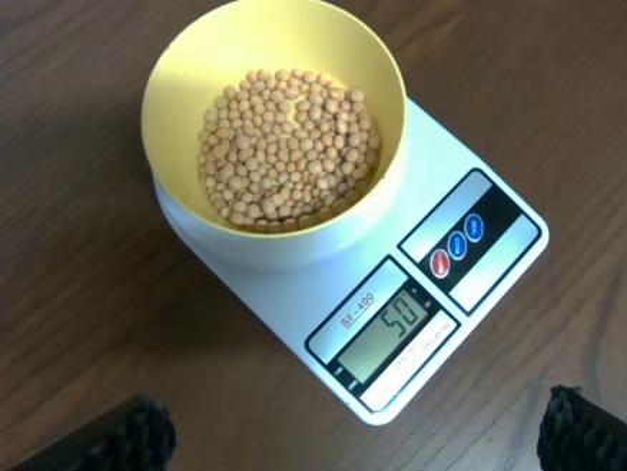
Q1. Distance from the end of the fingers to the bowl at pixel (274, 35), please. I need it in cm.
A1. 21.3 cm

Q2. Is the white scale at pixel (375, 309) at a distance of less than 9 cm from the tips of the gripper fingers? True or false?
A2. false

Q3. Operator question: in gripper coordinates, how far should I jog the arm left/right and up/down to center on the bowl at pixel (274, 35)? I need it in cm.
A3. 4.4 cm to the left, then 7.1 cm up

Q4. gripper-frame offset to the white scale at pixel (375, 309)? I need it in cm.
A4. 0.9 cm to the right, then 6.4 cm down, then 14.4 cm forward

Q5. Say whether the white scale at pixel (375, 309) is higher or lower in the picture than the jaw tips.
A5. higher

